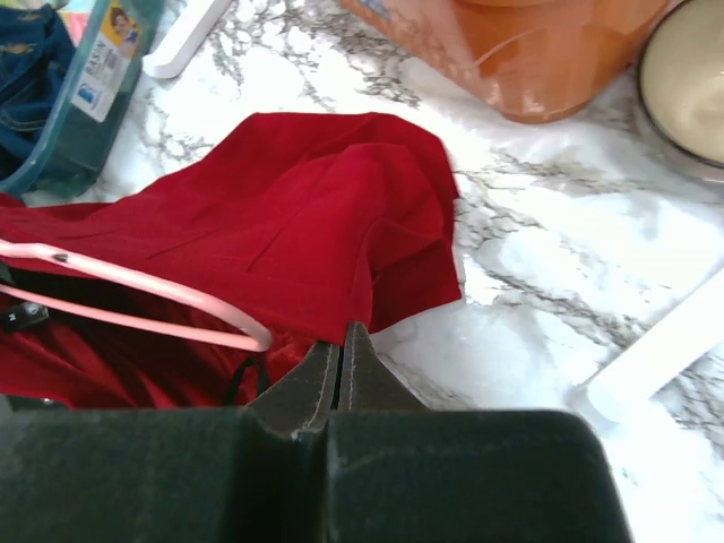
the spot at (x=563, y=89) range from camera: 30.0 cm
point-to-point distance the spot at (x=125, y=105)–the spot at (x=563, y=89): 49.0 cm
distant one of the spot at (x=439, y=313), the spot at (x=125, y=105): The spot at (x=125, y=105)
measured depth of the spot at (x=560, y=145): 34.9 cm
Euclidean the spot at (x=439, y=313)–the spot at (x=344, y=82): 24.6 cm
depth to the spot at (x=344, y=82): 43.3 cm
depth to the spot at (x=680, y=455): 28.1 cm
